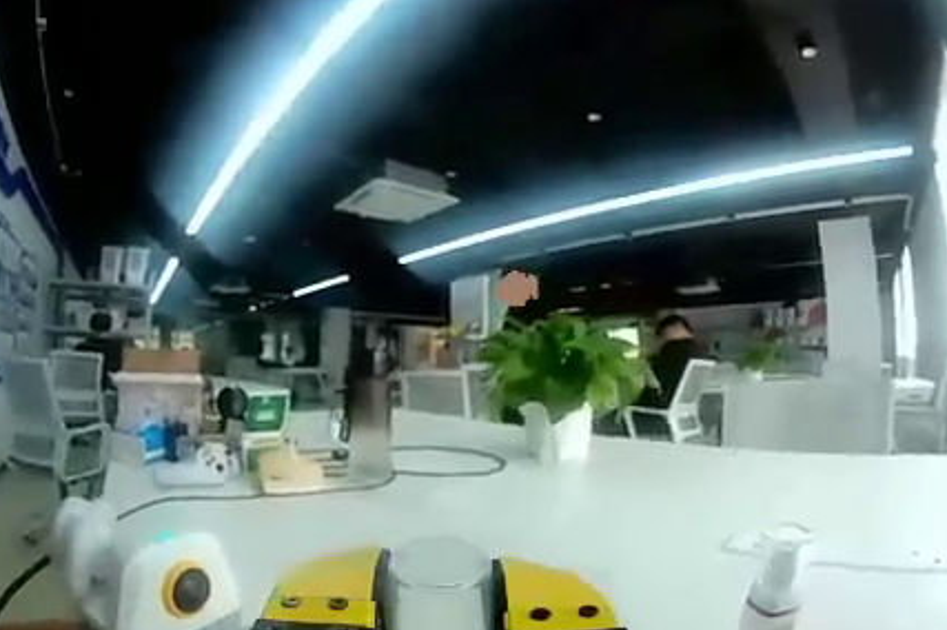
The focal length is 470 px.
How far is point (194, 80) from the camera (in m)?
2.476
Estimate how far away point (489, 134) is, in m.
3.325
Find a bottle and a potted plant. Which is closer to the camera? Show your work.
Bottle: pixel (775, 600), depth ≈ 17.7 cm
Potted plant: pixel (562, 371), depth ≈ 90.6 cm
Compare the depths: 17.7 < 90.6
Closer to the camera: bottle
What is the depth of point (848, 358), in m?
3.959
